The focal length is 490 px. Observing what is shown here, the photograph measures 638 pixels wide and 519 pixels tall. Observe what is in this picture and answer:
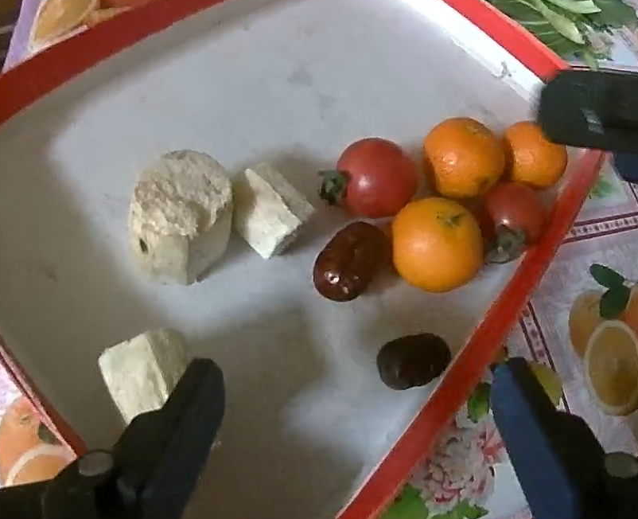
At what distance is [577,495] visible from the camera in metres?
0.07

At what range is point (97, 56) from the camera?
190 millimetres

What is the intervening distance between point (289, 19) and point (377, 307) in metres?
0.17

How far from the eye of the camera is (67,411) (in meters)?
0.14

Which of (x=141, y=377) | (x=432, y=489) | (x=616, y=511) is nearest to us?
(x=616, y=511)

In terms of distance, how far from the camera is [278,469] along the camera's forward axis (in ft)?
0.48

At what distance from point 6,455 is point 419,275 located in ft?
0.53

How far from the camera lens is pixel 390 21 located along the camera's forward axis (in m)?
0.27

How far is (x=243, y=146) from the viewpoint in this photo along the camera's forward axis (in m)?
0.20

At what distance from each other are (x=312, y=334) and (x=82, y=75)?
150 millimetres

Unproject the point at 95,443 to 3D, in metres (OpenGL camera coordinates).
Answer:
(-0.072, -0.058, -0.136)

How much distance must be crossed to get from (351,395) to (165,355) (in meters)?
0.07

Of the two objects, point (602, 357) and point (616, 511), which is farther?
point (602, 357)

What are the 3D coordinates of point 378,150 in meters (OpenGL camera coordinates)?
(0.022, 0.041, -0.179)

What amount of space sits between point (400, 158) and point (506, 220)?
0.05 metres

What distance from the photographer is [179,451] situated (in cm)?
8.8

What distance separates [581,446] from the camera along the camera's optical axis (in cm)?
7.9

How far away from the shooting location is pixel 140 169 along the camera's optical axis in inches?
7.26

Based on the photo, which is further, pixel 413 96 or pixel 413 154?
pixel 413 96

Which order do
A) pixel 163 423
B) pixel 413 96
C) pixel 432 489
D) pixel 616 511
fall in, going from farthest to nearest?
pixel 413 96 → pixel 432 489 → pixel 163 423 → pixel 616 511

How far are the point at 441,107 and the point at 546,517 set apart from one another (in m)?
0.21

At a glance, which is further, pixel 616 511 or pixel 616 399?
pixel 616 399

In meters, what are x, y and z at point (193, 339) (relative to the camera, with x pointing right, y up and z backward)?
(-0.042, -0.027, -0.159)
